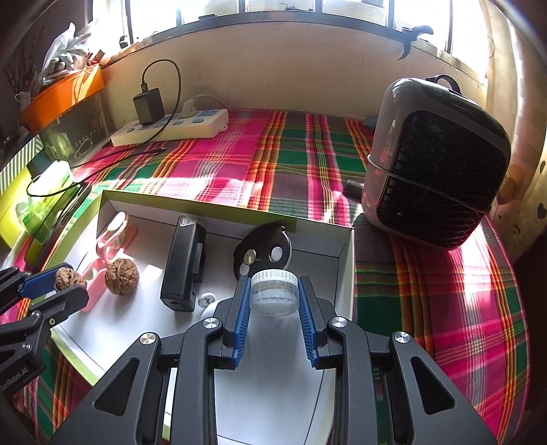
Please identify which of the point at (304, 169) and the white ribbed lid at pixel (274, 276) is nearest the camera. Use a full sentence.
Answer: Between the point at (304, 169) and the white ribbed lid at pixel (274, 276), the one closer to the camera is the white ribbed lid at pixel (274, 276).
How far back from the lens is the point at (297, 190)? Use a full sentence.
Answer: The point at (297, 190) appears at a camera distance of 20.9 centimetres.
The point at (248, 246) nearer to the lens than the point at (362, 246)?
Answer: yes
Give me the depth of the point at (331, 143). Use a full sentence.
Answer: From the lens, the point at (331, 143) is about 28.5 centimetres away.
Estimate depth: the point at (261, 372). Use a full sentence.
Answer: The point at (261, 372) lies at roughly 10.4 centimetres from the camera.
